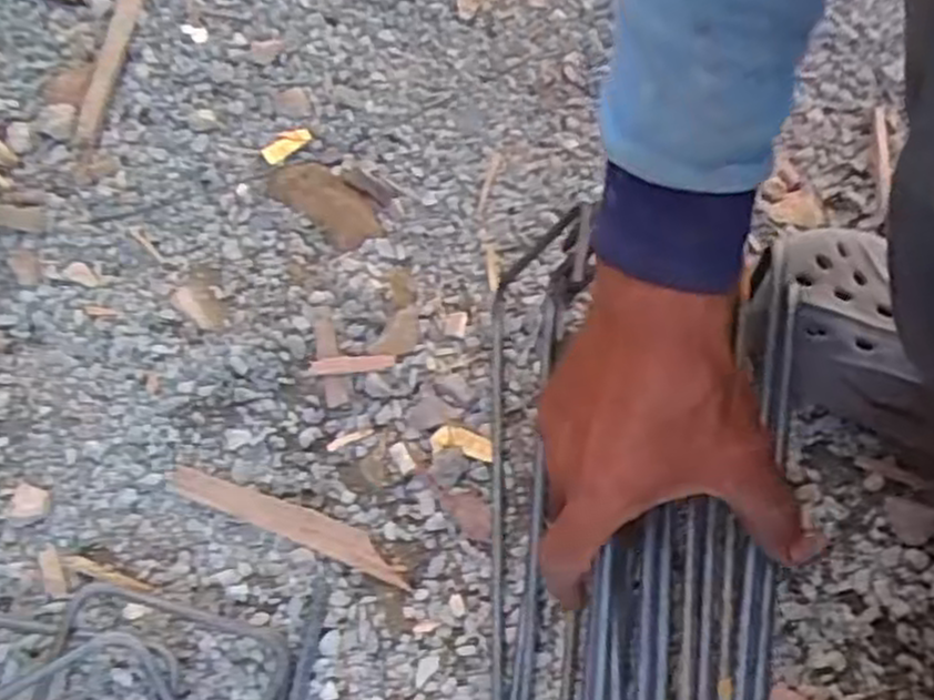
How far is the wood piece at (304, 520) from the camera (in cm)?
51.8
